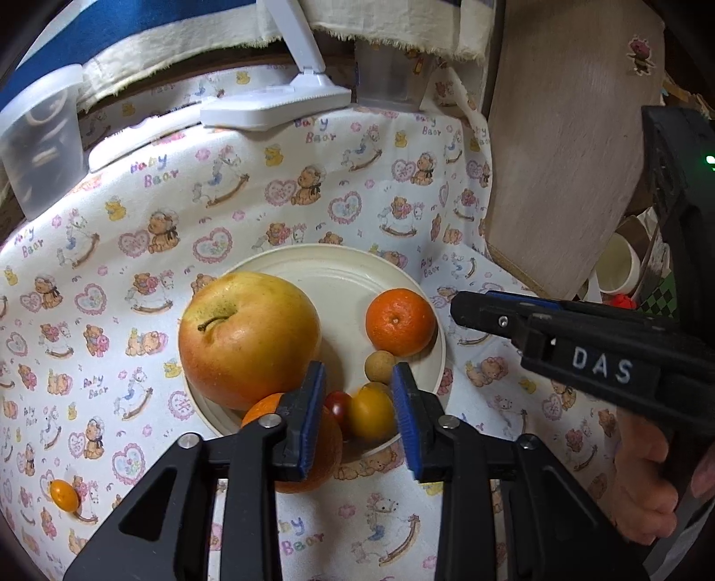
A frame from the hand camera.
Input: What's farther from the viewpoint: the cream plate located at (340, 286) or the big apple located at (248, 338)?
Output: The cream plate
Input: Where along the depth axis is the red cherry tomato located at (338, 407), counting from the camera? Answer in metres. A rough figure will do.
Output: 0.14 metres
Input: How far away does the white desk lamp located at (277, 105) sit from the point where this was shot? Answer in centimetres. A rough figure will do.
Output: 15 centimetres
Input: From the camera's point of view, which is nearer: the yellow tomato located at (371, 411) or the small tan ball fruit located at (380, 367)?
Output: The yellow tomato
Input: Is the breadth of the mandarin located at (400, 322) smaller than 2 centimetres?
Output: No
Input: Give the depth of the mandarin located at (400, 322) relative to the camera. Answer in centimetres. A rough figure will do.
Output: 18 centimetres
